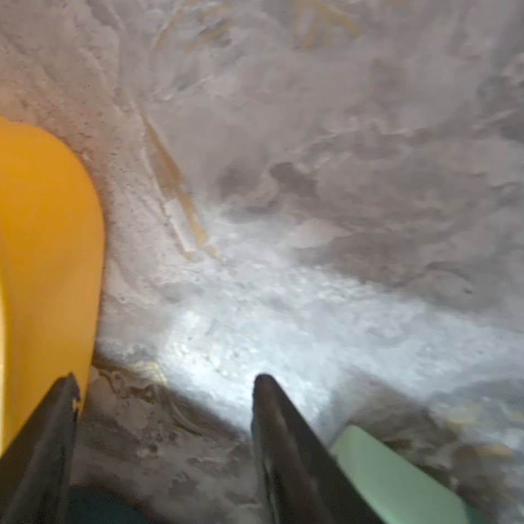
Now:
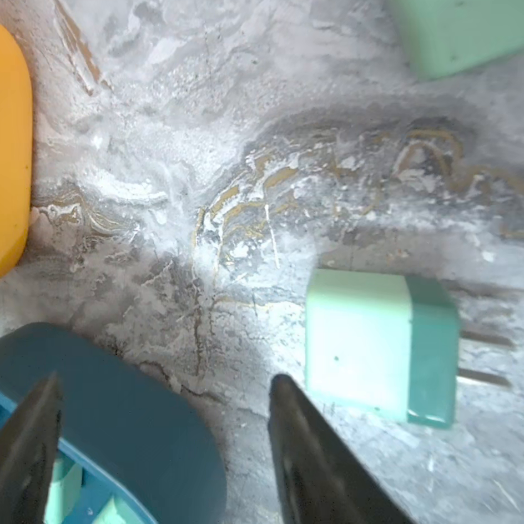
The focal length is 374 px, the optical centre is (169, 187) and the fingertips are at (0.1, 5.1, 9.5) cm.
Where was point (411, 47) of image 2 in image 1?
out of view
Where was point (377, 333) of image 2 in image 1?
out of view
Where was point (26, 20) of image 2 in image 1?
[100, 140]
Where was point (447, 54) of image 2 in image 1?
out of view
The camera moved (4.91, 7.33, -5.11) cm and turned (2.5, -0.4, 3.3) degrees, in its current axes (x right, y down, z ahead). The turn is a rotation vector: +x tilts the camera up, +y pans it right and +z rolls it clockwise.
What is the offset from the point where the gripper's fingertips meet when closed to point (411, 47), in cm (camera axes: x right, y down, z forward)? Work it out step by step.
Same point in image 1: out of view, so can't triangulate
Estimated depth ≈ 11.5 cm
Right of the camera ≈ 7.5 cm
Down from the camera ≈ -4.0 cm
From the fingertips = (right, down, depth) − fingertips = (7.5, -4.0, 11.5) − (0.1, 5.1, 9.5) = (7.4, -9.1, 2.0) cm
Would the fingertips close on that exact spot? no
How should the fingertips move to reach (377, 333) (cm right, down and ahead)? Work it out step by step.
Same point in image 1: out of view, so can't triangulate
Estimated depth ≈ 12.1 cm
Right of the camera ≈ 6.8 cm
Down from the camera ≈ 4.4 cm
From the fingertips = (right, down, depth) − fingertips = (6.8, 4.4, 12.1) − (0.1, 5.1, 9.5) = (6.7, -0.7, 2.6) cm
Would the fingertips close on that exact spot? no
